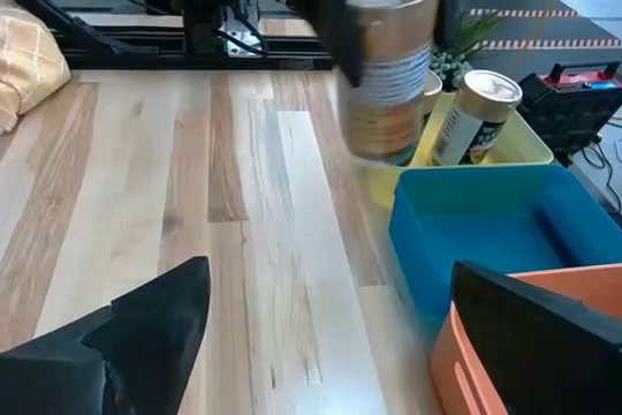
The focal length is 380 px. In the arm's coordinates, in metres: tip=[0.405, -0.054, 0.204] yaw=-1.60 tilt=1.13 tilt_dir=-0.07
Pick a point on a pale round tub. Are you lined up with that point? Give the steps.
Pale round tub: pixel (388, 80)
Going straight down, the gripper lands: below the picture
Gap right in the picture ≈ 0.041 m
Gap up in the picture ≈ 0.140 m
Picture right, in the arm's axes = (cos(yaw), sin(yaw)) = (cos(-1.60), sin(-1.60)) = (-0.029, -1.000)
Picture up, in the arm's axes = (-sin(yaw), cos(yaw)) = (1.000, -0.029)
Move = gap right · picture right + gap up · picture up = 0.041 · (-0.029, -1.000) + 0.140 · (1.000, -0.029) = (0.139, -0.045) m
New position = tip + move = (0.405, -0.054) + (0.139, -0.045) = (0.544, -0.099) m
Distance to move = √(0.139² + (-0.045)²) = 0.146 m
Lined up (within 0.02 m)? 0.146 ≥ 0.02, so no
